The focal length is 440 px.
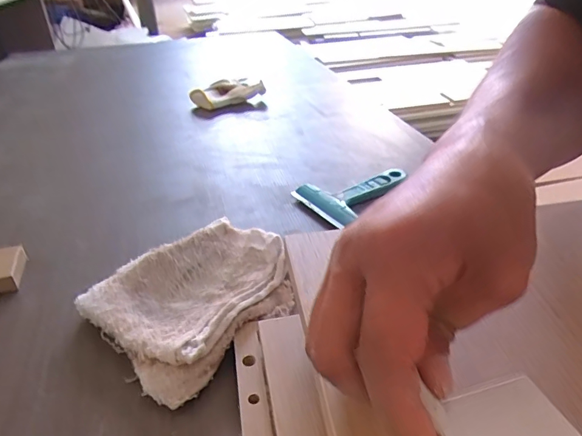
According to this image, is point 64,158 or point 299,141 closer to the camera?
point 64,158

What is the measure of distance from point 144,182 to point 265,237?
0.271 meters

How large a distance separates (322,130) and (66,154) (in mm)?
381

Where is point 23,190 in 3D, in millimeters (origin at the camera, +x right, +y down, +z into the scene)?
(-345, -36, 570)

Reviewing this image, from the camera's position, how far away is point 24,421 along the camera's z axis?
0.306m

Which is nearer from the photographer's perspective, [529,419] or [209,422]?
[529,419]

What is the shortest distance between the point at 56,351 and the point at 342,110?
0.610m

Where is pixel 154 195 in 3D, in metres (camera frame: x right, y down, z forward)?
(-0.170, -0.028, 0.549)

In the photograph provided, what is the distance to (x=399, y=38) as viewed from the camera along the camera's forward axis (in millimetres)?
2641

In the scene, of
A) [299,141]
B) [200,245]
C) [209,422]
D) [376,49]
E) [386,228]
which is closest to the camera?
[386,228]

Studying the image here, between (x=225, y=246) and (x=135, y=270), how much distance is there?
0.084 metres

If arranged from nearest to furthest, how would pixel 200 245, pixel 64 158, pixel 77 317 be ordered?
1. pixel 77 317
2. pixel 200 245
3. pixel 64 158

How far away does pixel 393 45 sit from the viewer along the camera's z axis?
2.619 meters

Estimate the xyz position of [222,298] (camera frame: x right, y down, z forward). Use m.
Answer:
(-0.058, 0.068, 0.374)

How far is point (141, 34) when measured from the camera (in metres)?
2.479

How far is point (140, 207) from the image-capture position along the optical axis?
0.534 m

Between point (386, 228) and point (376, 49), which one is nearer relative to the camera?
point (386, 228)

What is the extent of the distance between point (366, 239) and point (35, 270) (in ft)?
1.295

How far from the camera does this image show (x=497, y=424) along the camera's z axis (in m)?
0.174

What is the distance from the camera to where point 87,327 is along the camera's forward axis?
371mm

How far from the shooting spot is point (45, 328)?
37.6 centimetres

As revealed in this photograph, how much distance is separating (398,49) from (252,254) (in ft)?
8.329

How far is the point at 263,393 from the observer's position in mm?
296
